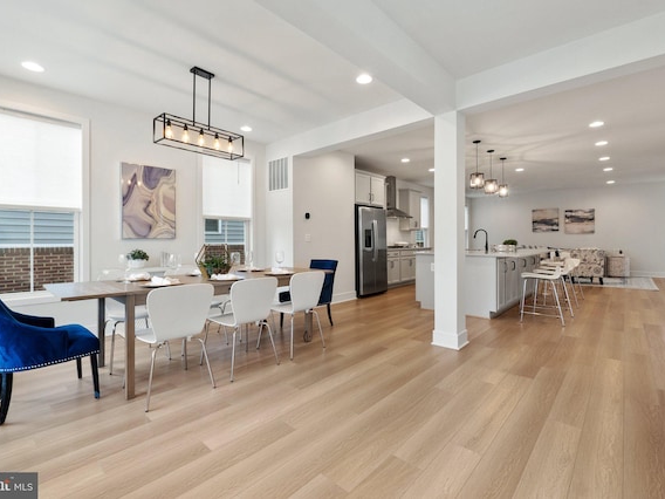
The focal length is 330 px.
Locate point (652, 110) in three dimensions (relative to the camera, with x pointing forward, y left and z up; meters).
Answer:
(4.11, -3.94, 1.71)

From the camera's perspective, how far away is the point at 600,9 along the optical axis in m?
2.38

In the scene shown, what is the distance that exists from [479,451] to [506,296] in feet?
12.2

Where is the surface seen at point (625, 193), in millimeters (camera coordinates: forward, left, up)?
(9649, -8469, 1606)

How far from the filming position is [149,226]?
4.31 meters

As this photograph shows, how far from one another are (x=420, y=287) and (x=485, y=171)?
12.7ft

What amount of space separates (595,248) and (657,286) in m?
1.87

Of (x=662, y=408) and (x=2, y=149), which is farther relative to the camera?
(x=2, y=149)

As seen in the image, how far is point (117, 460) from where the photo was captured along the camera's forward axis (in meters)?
1.72

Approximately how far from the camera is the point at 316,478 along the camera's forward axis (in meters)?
1.60

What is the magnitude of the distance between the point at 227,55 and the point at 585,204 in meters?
11.3

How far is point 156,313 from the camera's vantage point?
7.33 feet

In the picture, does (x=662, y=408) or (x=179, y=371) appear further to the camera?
(x=179, y=371)

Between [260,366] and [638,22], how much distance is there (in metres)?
4.05

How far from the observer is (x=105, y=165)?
4.02 metres

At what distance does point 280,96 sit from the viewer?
3.85 metres

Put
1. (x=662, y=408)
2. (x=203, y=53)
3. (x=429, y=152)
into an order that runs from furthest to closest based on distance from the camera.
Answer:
1. (x=429, y=152)
2. (x=203, y=53)
3. (x=662, y=408)

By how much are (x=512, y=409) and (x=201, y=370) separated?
2.46 metres

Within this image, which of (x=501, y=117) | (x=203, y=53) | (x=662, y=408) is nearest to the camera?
(x=662, y=408)

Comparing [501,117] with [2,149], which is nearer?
[2,149]

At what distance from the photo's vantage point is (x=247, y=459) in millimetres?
1728

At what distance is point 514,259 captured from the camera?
5.37 meters

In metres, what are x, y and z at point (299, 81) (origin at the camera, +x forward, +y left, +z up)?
(3.48, 0.35, 1.75)
